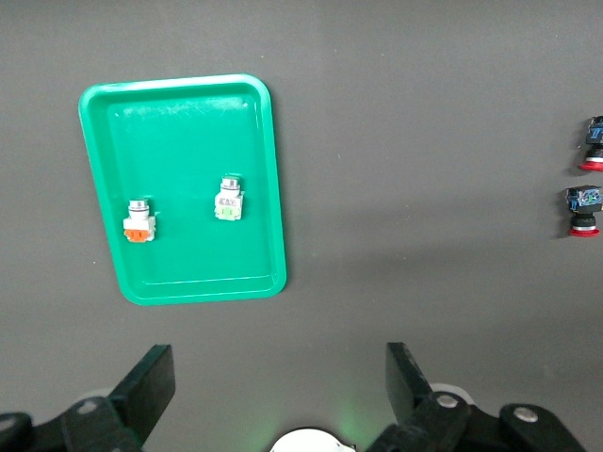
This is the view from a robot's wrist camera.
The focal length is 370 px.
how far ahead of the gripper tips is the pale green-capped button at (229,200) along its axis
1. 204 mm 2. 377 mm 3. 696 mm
2. 377 mm

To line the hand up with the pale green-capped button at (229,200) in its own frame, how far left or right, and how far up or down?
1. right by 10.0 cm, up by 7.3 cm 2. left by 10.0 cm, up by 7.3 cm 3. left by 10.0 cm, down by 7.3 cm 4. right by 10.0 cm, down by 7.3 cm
2. left by 10.0 cm, up by 7.3 cm

